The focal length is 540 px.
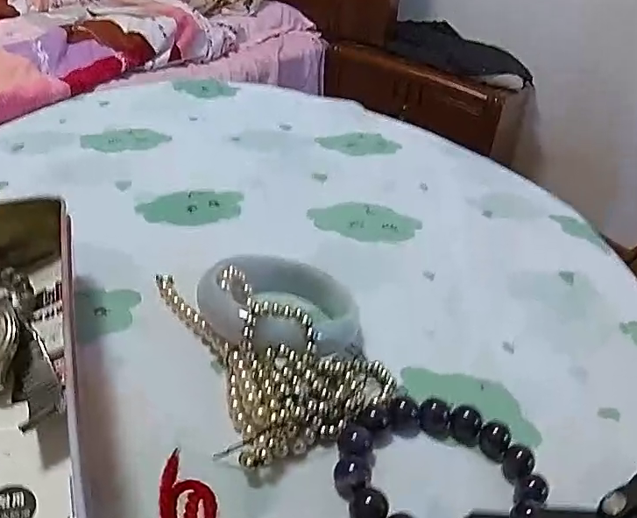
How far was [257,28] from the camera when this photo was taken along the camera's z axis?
4.810ft

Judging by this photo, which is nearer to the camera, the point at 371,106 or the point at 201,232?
the point at 201,232

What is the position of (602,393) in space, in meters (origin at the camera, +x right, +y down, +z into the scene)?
(0.147, 0.055, 0.243)

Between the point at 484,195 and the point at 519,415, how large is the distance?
215mm

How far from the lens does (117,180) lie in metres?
0.350

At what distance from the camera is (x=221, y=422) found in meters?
0.196

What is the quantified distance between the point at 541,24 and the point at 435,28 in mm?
353

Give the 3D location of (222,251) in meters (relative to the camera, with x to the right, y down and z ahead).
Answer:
(-0.052, -0.005, 0.293)

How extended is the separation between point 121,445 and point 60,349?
0.057m

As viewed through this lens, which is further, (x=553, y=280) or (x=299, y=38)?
(x=299, y=38)

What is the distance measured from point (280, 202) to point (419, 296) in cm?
11.3

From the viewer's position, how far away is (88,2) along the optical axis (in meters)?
1.278

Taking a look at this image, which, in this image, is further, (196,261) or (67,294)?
(196,261)

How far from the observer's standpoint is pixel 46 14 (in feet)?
3.932

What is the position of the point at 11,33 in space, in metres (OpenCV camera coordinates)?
(-0.629, -0.560, 1.008)

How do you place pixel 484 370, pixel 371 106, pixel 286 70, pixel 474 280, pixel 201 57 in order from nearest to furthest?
pixel 484 370, pixel 474 280, pixel 201 57, pixel 286 70, pixel 371 106

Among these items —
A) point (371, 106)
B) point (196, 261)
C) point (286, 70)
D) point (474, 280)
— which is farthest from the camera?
point (371, 106)

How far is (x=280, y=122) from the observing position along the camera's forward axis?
1.500 ft

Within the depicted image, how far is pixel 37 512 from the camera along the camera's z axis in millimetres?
144

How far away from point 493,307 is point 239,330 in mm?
150

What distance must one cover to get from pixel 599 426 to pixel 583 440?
0.049 feet

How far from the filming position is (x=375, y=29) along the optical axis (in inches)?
61.36

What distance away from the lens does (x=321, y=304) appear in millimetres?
266
